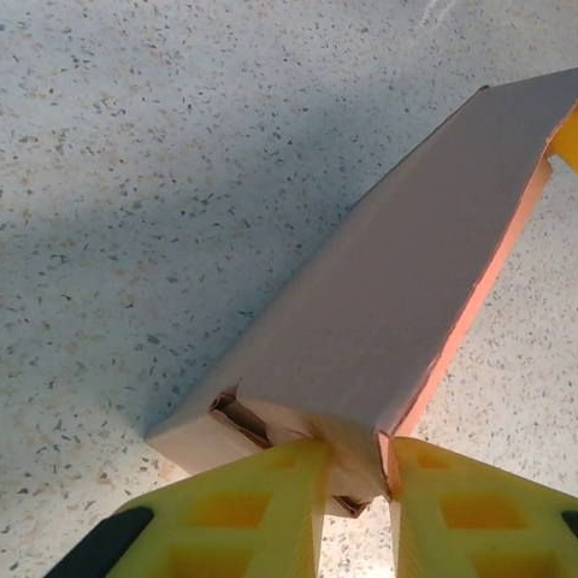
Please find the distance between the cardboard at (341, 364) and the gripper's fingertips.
1.0 in

